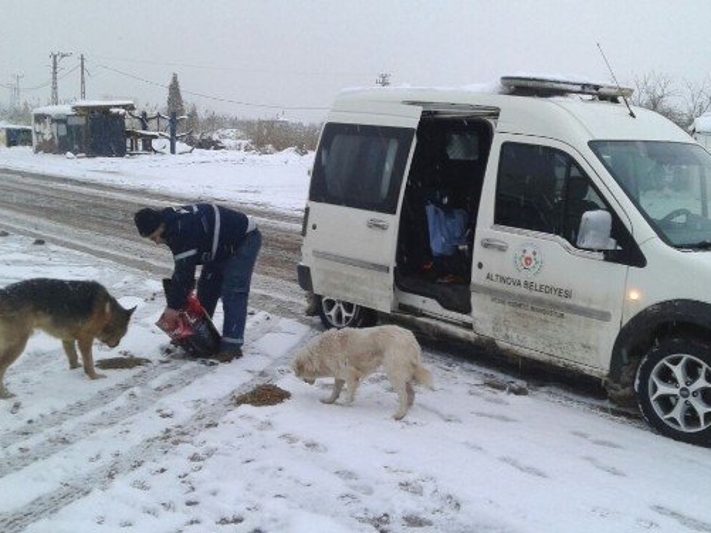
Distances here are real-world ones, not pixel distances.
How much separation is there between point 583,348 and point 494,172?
5.54 ft

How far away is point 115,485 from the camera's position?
4.47 m

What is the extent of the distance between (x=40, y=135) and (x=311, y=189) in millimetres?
35519

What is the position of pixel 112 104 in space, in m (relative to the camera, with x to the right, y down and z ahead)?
(-12.20, -8.17, 38.29)

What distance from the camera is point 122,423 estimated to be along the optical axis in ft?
17.9

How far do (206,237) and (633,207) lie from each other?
3.55 m

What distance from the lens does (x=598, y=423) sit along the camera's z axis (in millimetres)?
5539

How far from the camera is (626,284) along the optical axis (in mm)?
5347

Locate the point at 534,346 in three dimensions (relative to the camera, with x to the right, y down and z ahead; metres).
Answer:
(1.43, 0.64, 5.98)

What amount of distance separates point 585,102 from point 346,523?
410 centimetres

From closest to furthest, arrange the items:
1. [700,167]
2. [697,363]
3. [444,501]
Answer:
[444,501]
[697,363]
[700,167]

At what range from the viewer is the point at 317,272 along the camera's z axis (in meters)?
7.79

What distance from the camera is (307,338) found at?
769 centimetres

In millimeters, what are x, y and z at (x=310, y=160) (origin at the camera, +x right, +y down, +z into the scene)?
(-1865, -4353, 31110)

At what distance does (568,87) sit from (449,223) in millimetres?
1857

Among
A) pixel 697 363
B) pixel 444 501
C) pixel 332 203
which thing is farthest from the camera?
pixel 332 203

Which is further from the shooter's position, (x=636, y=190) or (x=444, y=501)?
(x=636, y=190)

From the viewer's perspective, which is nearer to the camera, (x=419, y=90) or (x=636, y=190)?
(x=636, y=190)

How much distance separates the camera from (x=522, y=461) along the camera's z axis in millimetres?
4859

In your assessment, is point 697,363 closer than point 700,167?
Yes

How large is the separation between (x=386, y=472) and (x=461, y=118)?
3.65 m

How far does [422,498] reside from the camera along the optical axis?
432 centimetres

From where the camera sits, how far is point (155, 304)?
883cm
